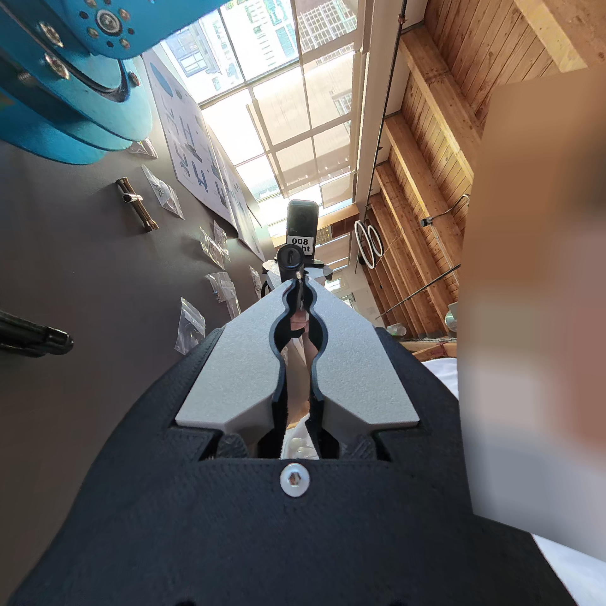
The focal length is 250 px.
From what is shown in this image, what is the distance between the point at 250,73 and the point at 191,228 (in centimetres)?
423.2

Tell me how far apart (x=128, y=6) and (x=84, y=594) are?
0.16 meters

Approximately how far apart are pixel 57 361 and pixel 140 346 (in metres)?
0.05

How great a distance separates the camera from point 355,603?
37mm

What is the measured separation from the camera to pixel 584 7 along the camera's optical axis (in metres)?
1.59

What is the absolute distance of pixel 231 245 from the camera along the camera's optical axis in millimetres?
473

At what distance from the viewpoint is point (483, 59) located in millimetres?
2524

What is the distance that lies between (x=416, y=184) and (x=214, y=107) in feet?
10.62

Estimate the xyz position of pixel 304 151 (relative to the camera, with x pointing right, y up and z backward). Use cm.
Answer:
(2.6, 282.4, -473.5)

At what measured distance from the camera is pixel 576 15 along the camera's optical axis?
159.5 cm

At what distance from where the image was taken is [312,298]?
0.380 ft

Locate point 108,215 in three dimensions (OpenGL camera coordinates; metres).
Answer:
(-0.147, 0.066, -0.192)

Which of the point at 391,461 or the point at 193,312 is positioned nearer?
the point at 391,461

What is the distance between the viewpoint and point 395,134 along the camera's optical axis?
4269 mm

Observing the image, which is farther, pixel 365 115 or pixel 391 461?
pixel 365 115

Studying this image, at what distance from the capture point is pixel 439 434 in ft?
0.20

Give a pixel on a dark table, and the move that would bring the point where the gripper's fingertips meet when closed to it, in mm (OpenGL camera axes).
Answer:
[82,295], offset (-128, -10, 5)

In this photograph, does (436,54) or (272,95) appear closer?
(436,54)
